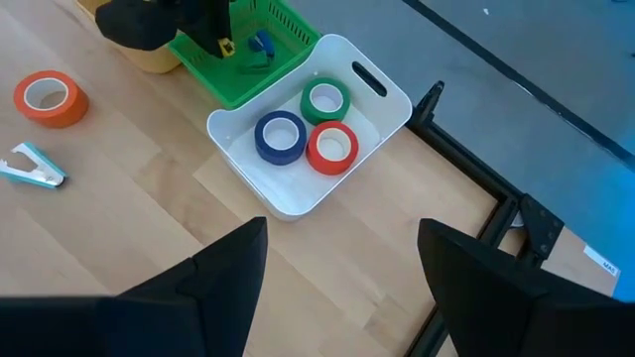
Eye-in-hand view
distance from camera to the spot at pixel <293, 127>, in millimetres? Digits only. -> 385
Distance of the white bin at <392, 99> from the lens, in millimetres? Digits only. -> 377
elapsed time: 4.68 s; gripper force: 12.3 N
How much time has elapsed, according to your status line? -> 4.68 s
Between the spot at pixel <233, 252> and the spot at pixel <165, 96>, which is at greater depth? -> spot at pixel <165, 96>
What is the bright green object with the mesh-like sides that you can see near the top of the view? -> a plastic basket
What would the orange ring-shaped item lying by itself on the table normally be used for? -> sticking or sealing things
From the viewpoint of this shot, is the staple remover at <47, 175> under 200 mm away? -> nope
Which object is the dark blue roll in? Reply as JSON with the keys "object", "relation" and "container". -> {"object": "dark blue roll", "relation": "in", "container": "white bin"}
